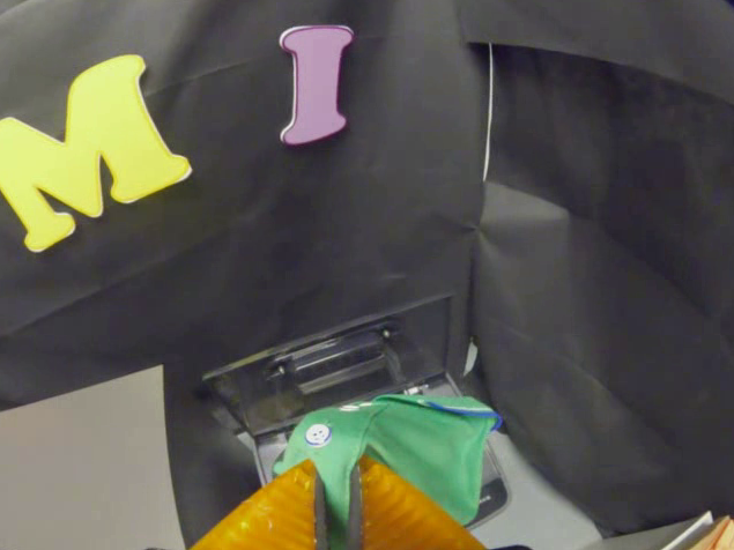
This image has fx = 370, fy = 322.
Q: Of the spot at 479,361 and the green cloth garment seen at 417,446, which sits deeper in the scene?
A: spot at 479,361
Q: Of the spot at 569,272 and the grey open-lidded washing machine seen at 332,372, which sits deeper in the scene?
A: spot at 569,272
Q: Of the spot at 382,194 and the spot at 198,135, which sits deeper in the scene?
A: spot at 382,194
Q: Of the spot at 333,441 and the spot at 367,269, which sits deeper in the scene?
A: spot at 367,269
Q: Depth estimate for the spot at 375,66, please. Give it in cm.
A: 59.6
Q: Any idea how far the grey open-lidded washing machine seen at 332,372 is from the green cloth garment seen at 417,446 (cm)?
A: 41.3
